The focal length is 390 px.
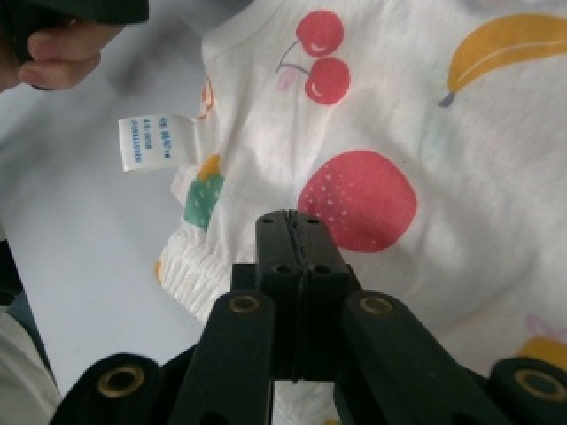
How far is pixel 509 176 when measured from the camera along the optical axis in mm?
115

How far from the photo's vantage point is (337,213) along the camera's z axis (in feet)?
0.399

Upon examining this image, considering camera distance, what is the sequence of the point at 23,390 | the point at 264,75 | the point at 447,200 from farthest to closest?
the point at 23,390
the point at 264,75
the point at 447,200

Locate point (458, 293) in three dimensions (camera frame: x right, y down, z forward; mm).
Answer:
(44, 21, 102)

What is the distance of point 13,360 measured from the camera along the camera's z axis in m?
0.345

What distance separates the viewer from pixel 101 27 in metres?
0.176

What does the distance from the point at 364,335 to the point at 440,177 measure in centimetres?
7.4

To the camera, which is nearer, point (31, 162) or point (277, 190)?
point (277, 190)

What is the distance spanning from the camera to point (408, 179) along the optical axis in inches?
4.85

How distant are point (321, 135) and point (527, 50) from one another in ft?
0.201

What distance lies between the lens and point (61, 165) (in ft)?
0.820

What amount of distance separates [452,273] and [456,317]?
0.072 ft

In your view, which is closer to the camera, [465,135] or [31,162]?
[465,135]

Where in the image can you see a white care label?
[147, 144]

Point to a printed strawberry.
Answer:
(355, 199)

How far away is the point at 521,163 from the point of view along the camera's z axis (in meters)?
0.114

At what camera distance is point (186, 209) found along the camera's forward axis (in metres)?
0.161

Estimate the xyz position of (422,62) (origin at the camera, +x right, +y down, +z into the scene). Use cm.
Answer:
(4.3, -4.7, 12.4)
